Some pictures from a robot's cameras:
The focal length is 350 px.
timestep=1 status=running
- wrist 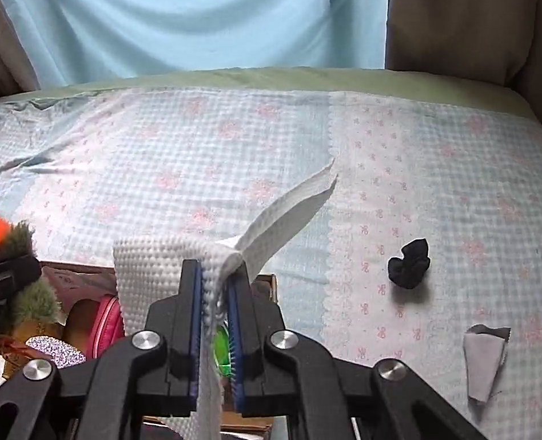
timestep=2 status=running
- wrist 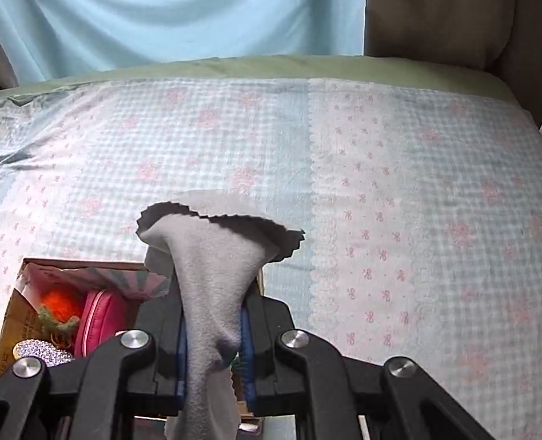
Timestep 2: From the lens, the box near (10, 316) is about 0.326 meters away.
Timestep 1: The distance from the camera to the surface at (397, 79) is 0.699 meters.
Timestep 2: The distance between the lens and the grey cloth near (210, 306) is 0.097 meters.
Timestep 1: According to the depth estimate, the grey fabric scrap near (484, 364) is 0.339 meters from the camera.
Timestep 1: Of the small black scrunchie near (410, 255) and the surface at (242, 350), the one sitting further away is the small black scrunchie near (410, 255).
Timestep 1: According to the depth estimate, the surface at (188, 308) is 0.094 meters from the camera.
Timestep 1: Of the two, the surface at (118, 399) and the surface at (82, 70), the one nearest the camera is the surface at (118, 399).
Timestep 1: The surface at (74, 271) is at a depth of 0.386 meters.
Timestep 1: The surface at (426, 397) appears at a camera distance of 0.061 meters.
